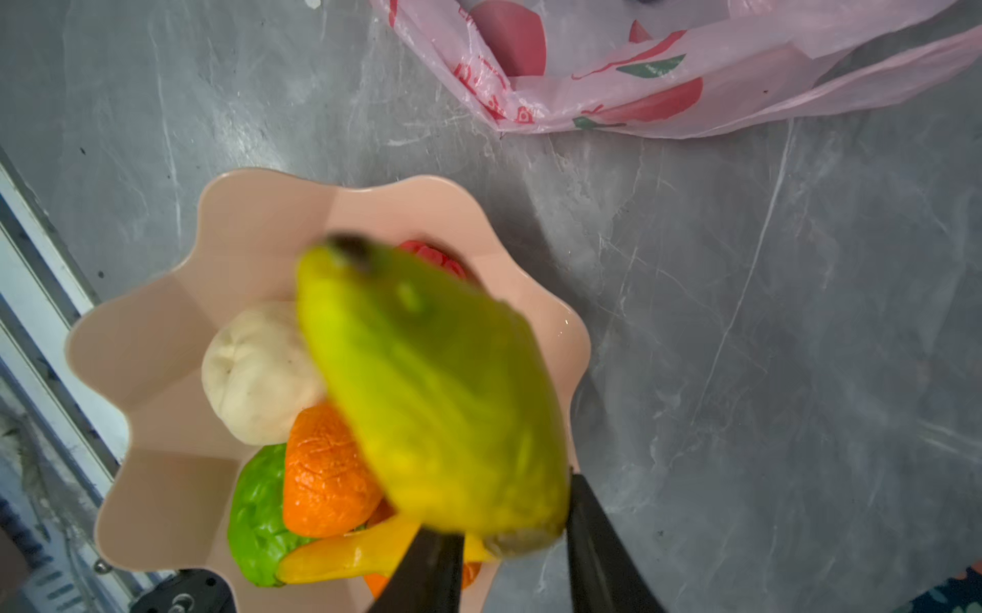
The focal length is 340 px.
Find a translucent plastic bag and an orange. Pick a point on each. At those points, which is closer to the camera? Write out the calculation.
Translucent plastic bag: pixel (670, 69), depth ~ 16.9 cm
Orange: pixel (332, 490), depth ~ 13.7 cm
Compare the depths: 13.7 < 16.9
Closer: orange
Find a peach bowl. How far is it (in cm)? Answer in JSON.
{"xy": [138, 343], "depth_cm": 16.7}
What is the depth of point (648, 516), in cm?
27.7
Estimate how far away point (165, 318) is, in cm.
17.1
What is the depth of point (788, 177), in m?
0.255
